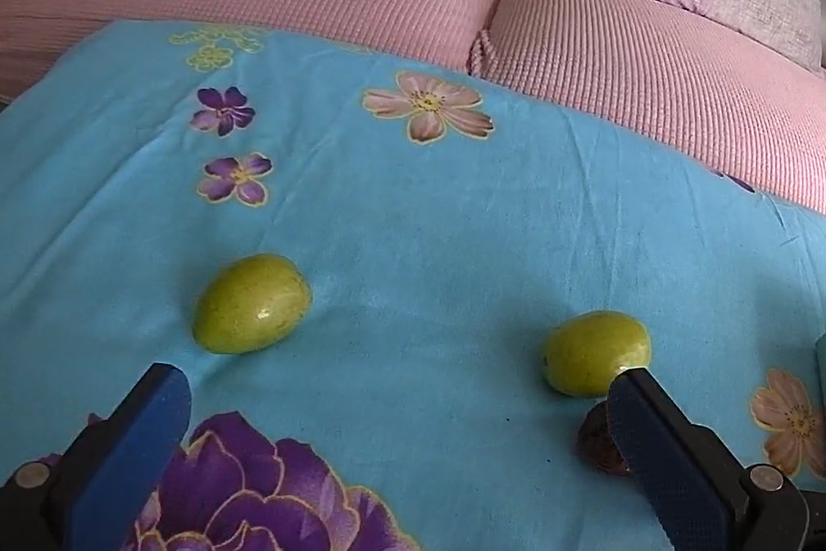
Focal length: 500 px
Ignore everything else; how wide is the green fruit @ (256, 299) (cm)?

about 3.5cm

